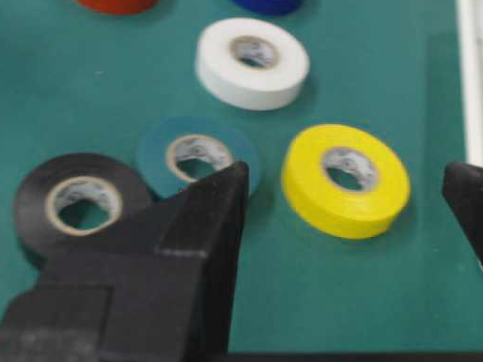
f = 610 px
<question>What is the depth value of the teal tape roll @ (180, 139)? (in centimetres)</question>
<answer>About 35.9 centimetres</answer>
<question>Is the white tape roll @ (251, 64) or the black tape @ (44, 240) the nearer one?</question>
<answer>The black tape</answer>
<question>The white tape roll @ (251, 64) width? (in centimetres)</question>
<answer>About 7.6 centimetres</answer>
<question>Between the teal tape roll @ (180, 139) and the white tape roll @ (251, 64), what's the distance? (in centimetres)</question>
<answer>About 11.0 centimetres</answer>
